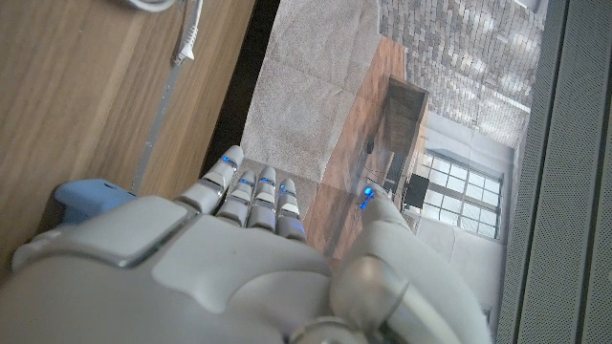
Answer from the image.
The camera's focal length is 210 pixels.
Query: Is the distance from the camera to pixel (x=109, y=120) smaller than the distance from the camera to pixel (x=478, y=99)?
Result: Yes
Query: Range to pixel (x=176, y=166)?
Result: Around 33.1 cm
Query: Please report the distance between the lens and pixel (x=52, y=142).
Result: Around 13.1 cm
Query: Find the depth of pixel (x=464, y=183).
Result: Around 59.0 cm
Query: Say the depth of pixel (x=306, y=172).
Result: Around 49.5 cm
